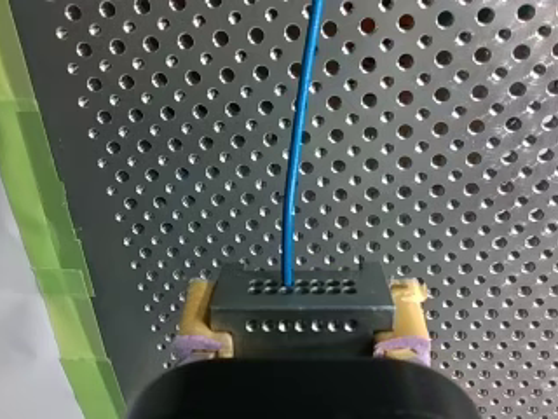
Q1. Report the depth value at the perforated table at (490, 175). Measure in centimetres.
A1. The scene depth at the perforated table at (490, 175) is 31.5cm.

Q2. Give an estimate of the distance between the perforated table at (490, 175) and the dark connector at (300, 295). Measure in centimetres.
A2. The straight-line distance between the perforated table at (490, 175) and the dark connector at (300, 295) is 23.8cm.

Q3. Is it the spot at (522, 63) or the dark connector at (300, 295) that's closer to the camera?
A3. Of the spot at (522, 63) and the dark connector at (300, 295), the lower depth value goes to the dark connector at (300, 295).

